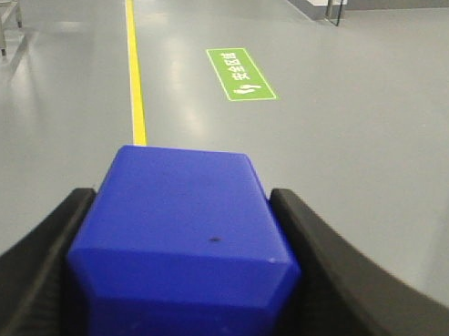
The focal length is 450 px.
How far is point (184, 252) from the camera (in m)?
0.09
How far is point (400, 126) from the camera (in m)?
2.17
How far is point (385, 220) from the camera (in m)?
1.59
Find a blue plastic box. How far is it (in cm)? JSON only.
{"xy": [181, 258], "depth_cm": 8.7}
